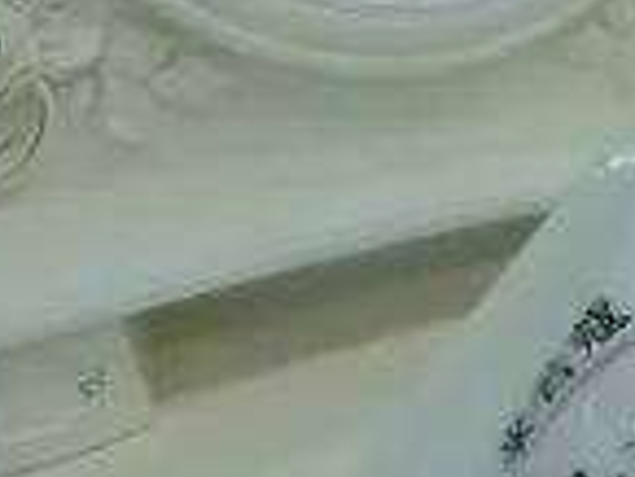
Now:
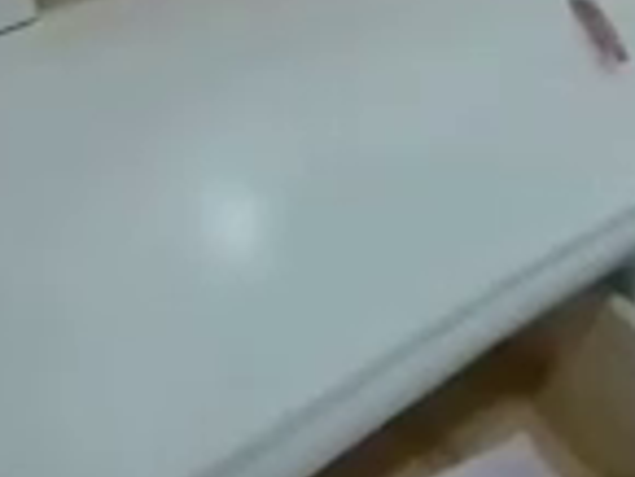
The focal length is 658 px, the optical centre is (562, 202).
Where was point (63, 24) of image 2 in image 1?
[183, 422]
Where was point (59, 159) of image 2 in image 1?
out of view
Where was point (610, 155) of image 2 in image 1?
out of view
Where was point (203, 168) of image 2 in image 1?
out of view
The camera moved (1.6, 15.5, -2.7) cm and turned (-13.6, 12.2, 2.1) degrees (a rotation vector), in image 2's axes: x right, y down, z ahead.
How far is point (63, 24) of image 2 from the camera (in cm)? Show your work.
Match in image 1: (183, 422)
Lens distortion: too large to triangulate
Depth by eye ≈ 29.9 cm
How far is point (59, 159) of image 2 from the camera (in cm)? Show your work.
Match in image 1: out of view, so can't triangulate
Depth by eye ≈ 21.5 cm
